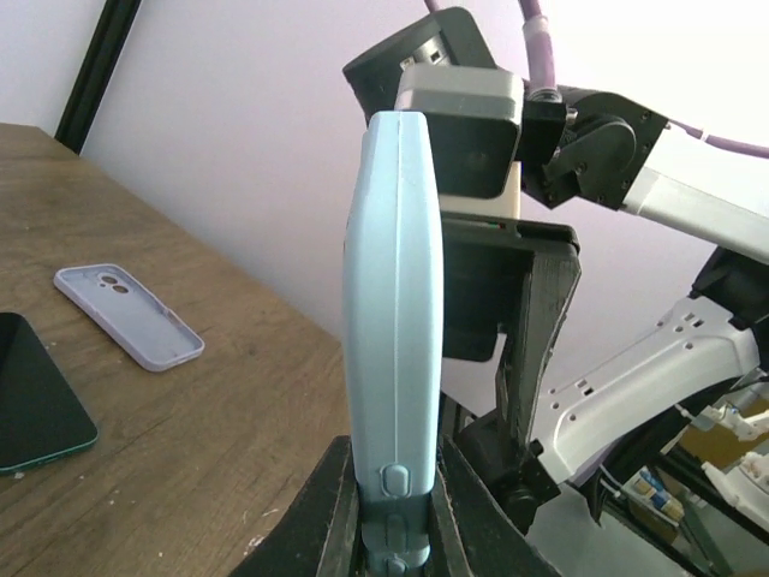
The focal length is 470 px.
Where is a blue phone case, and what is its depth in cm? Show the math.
Position in the image: (394, 301)
Edges: (344, 341), (441, 341)
Apparent size = 441 - 344 = 97 px
Real size: about 1.3 cm
Distance = focal length * real size / apparent size = 470 * 1.3 / 97 = 6.3 cm
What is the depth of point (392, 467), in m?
0.069
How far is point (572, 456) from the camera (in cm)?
39.2
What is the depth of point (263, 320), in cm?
63.6
